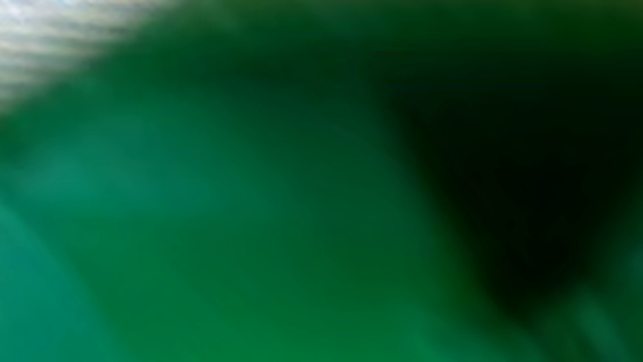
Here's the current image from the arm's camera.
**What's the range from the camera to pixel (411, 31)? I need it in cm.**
Pixel (411, 31) sits about 10.2 centimetres away.

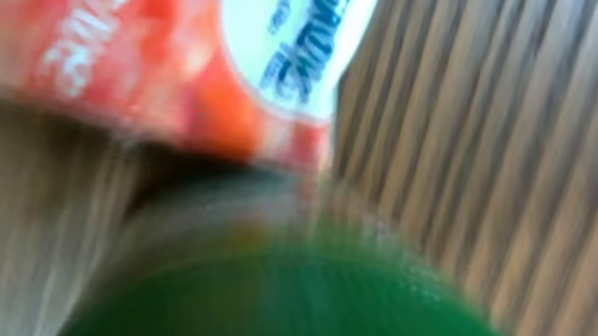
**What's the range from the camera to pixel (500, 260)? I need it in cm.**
Pixel (500, 260) sits about 13.3 centimetres away.

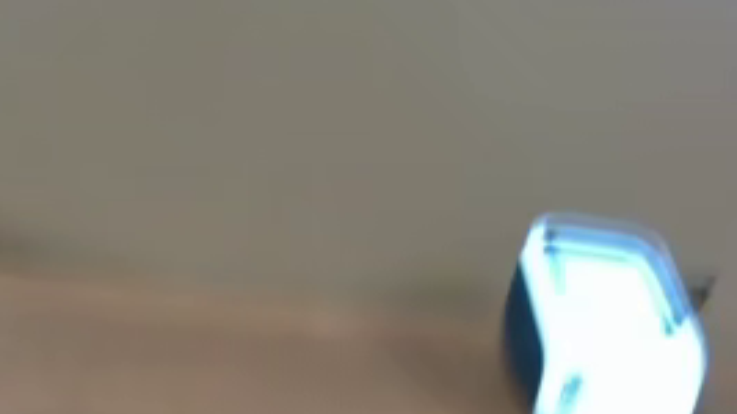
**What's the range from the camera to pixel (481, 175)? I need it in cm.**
Pixel (481, 175) sits about 64.8 centimetres away.

